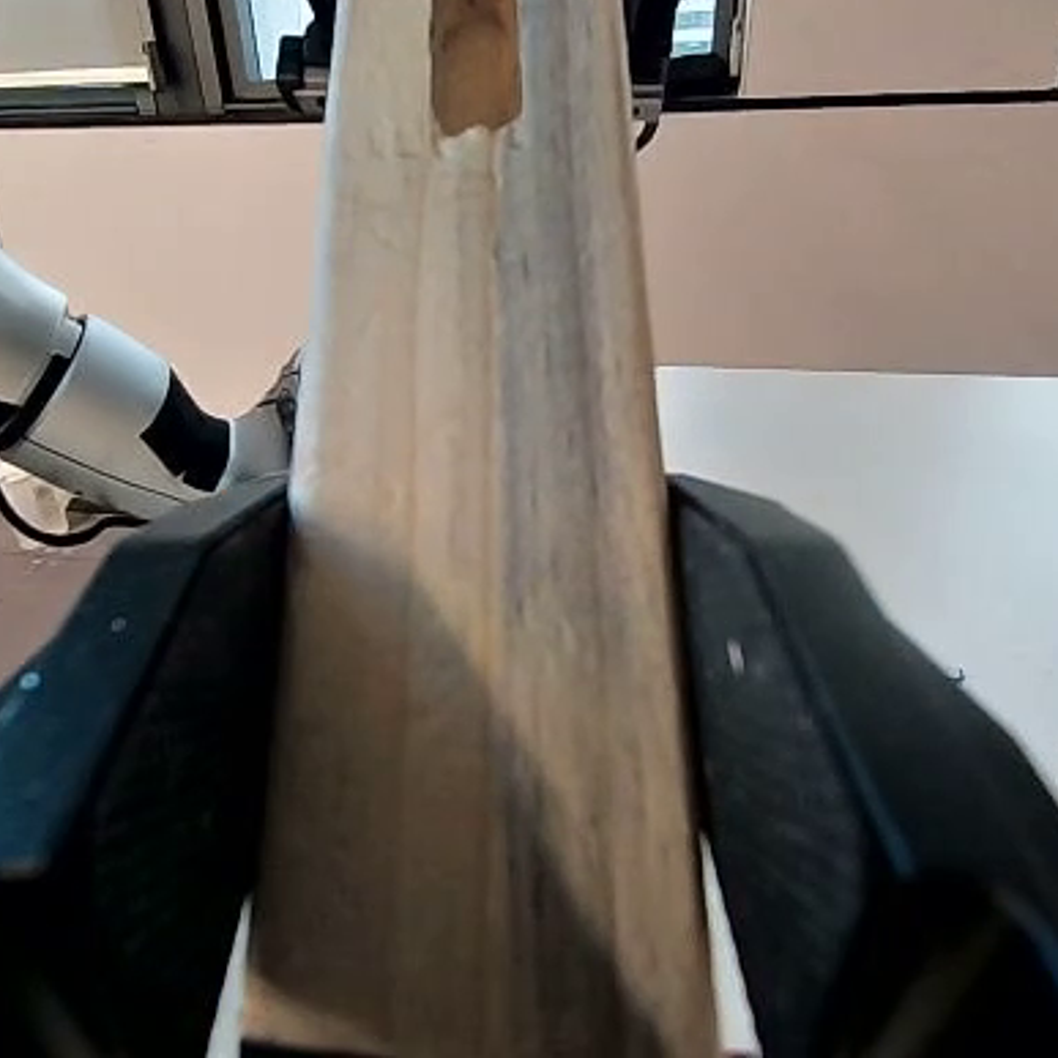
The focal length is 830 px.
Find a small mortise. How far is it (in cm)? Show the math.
Pixel: (468, 34)
Endpoints: (430, 38), (518, 38)
Apparent size = 518 − 430 = 88 px
True size ≈ 1.2 cm
Depth = focal length × true size / apparent size = 830 × 1.2 / 88 = 11.3 cm
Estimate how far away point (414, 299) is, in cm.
9.9
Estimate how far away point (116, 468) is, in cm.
37.0
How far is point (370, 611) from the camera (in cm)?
8.4
